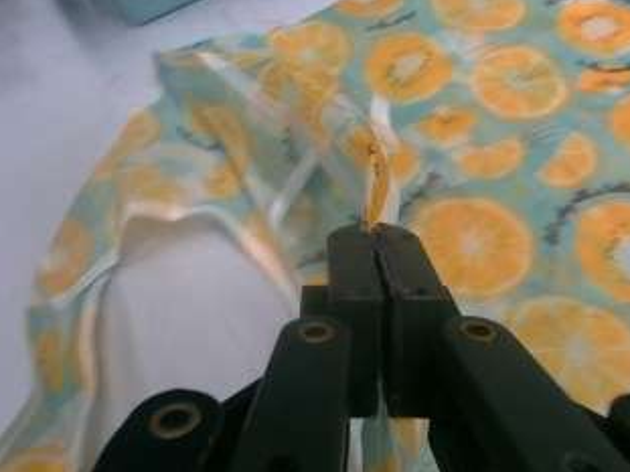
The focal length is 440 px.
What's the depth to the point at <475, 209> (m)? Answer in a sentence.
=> From where the picture was taken, the point at <475, 209> is about 0.193 meters away.
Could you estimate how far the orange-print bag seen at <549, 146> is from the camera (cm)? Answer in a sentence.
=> The orange-print bag seen at <549, 146> is at a depth of 20.4 centimeters.
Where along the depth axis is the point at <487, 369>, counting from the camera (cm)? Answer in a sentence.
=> The camera sees the point at <487, 369> at a depth of 6.1 centimeters.
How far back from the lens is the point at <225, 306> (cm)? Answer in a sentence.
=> The point at <225, 306> appears at a camera distance of 19.1 centimeters.
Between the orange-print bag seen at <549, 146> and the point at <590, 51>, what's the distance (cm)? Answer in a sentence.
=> The Euclidean distance from the orange-print bag seen at <549, 146> to the point at <590, 51> measures 7.0 centimeters.
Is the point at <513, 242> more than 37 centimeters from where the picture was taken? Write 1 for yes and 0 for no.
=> 0
